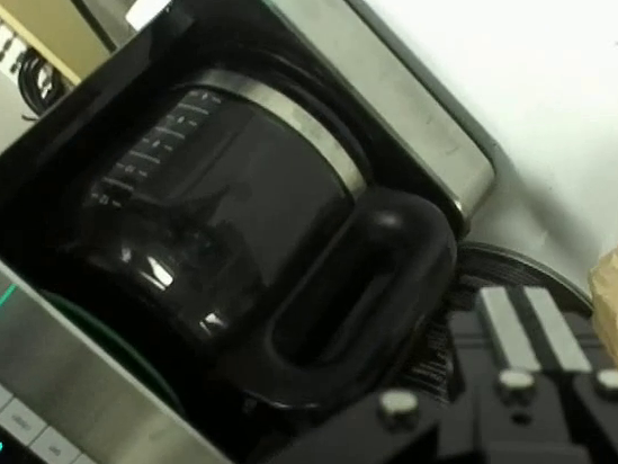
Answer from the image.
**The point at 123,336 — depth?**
36.5 cm

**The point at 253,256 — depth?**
37.1 cm

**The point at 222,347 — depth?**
36.1 cm

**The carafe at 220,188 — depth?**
37.8 cm

